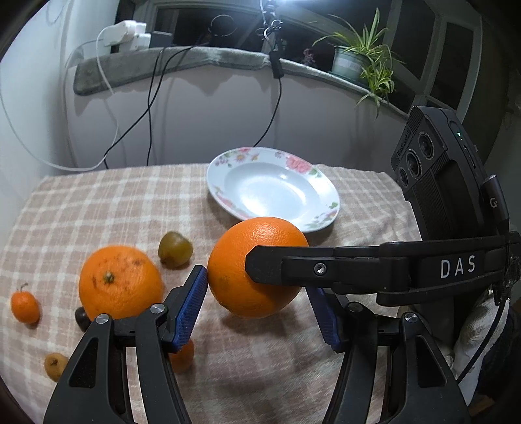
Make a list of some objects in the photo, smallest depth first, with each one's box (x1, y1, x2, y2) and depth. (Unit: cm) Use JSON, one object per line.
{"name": "small brown fruit", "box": [158, 232, 193, 269], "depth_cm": 16.4}
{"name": "white floral plate", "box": [206, 147, 340, 233], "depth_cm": 28.1}

